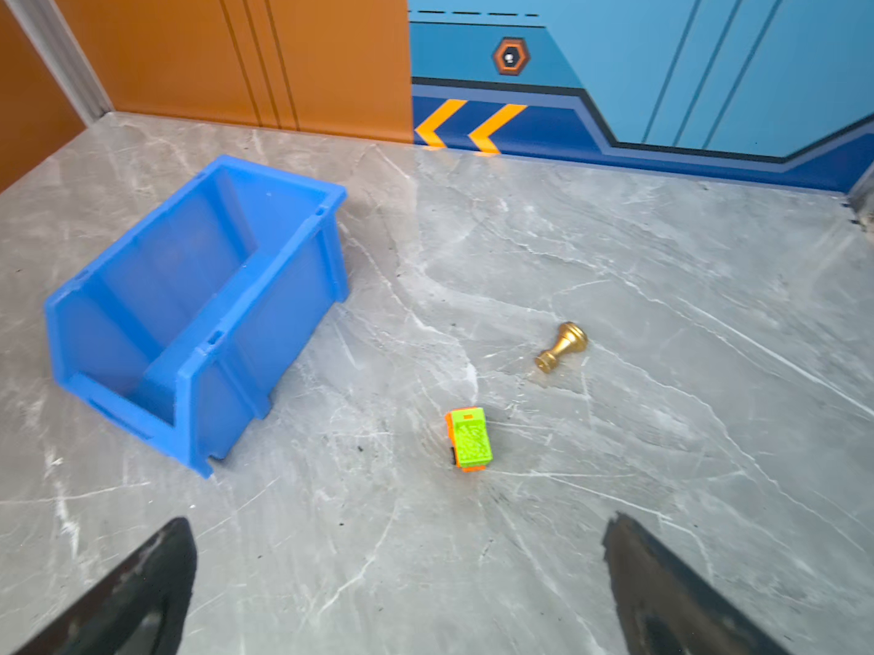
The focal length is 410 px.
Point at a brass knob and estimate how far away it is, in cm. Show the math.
Position in the image: (571, 337)
Edges: (540, 369), (580, 329)
Size in pixels = √((580 − 540)² + (369 − 329)²) = 57 px
True size ≈ 4.9 cm
Distance from the camera = focal length × true size ÷ size in pixels = 410 × 4.9 ÷ 57 = 35.2 cm
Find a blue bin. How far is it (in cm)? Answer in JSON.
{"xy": [181, 324], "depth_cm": 43.1}
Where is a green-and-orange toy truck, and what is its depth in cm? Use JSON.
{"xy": [465, 422], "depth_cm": 32.2}
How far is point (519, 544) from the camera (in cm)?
29.7
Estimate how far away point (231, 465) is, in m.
0.347
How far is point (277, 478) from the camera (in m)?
0.338
